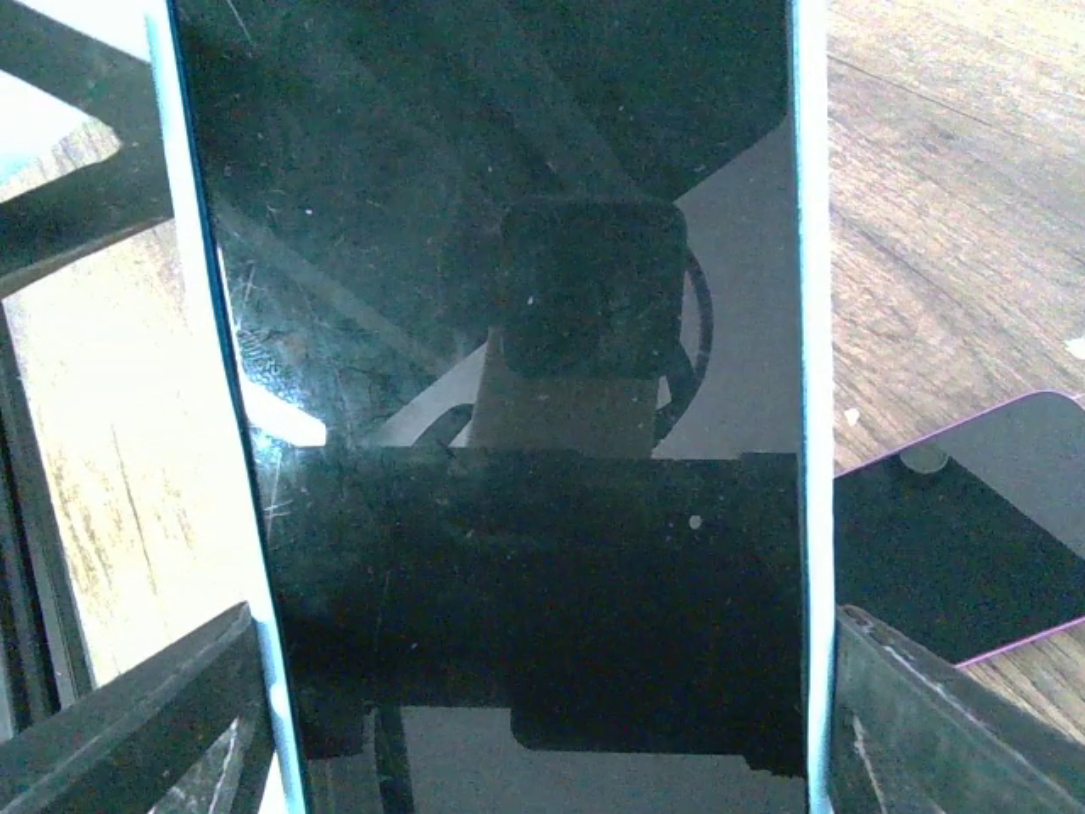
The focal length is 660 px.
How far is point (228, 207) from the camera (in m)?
0.080
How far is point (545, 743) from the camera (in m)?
0.091
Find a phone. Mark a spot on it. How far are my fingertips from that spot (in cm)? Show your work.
Where the fingertips would meet: at (550, 645), depth ≈ 9.5 cm
Phone: at (514, 255), depth ≈ 8.0 cm
Forward = object depth − fingertip depth = 8.0 − 9.5 = -1.5 cm
Right of the fingertips ≈ -0.5 cm
Down from the fingertips ≈ -5.3 cm
Straight-line distance = √(forward² + right² + down²) = √((-1.5)² + (-0.5)² + (-5.3)²) = 5.5 cm
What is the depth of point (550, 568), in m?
0.086
